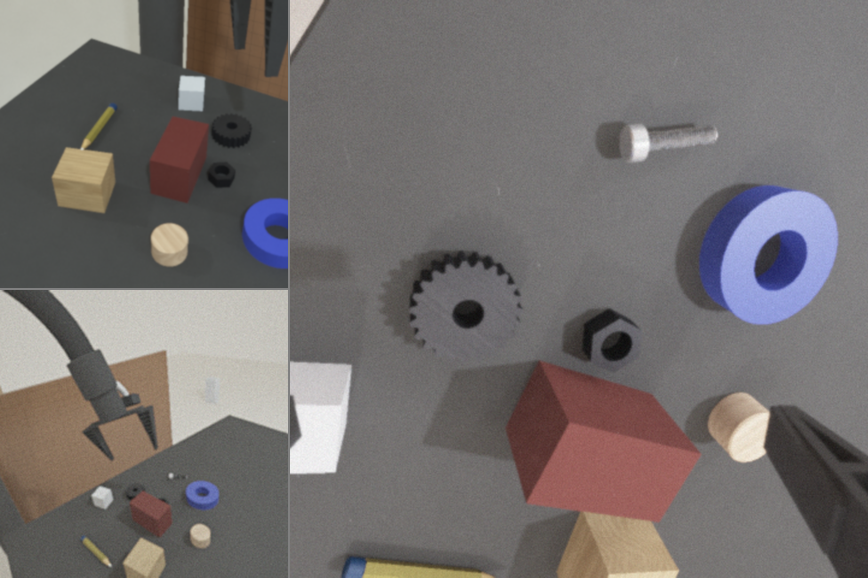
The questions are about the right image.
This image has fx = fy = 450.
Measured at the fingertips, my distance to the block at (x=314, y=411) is 108 mm.
